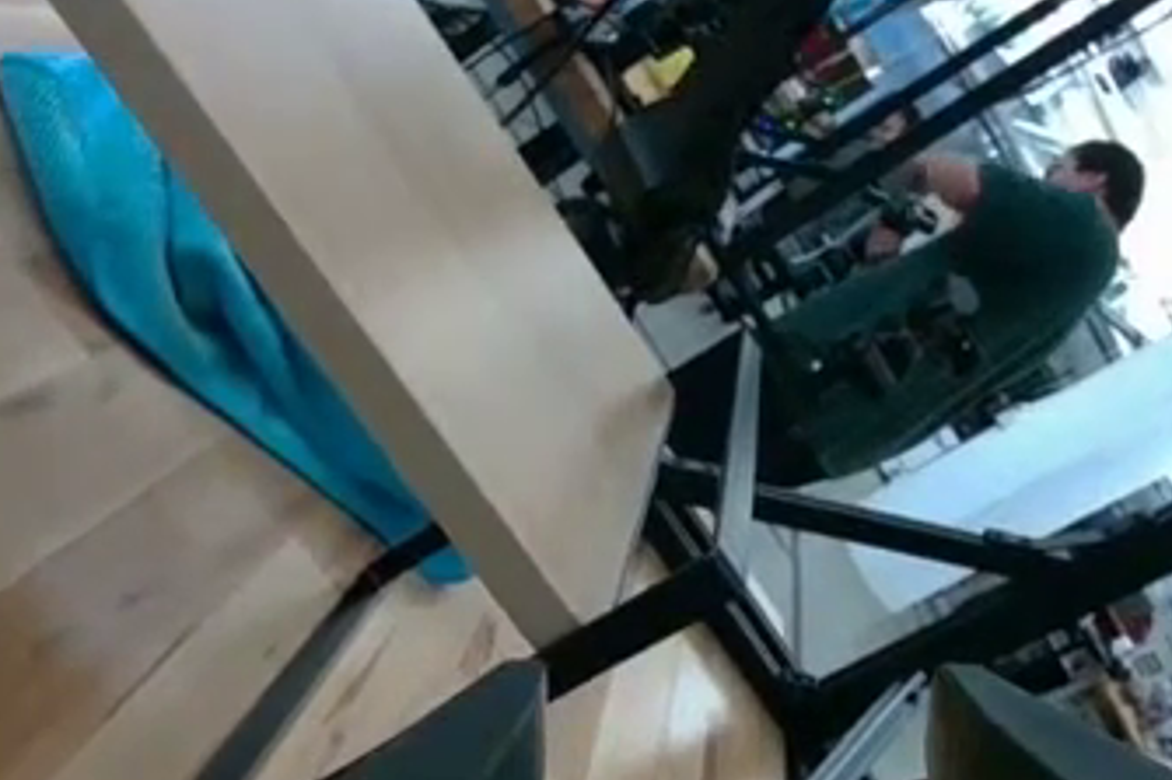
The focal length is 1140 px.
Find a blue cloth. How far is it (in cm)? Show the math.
Location: (145, 250)
Edge pixels: (5, 62), (325, 495)
Size in the image = √((325 - 5)² + (495 - 62)²) = 538 px
Actual size ≈ 19.4 cm
Depth = focal length × actual size / size in the image = 1140 × 19.4 / 538 = 41.1 cm
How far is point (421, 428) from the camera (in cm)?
22.2
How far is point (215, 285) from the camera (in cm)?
44.1
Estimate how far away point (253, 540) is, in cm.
41.3
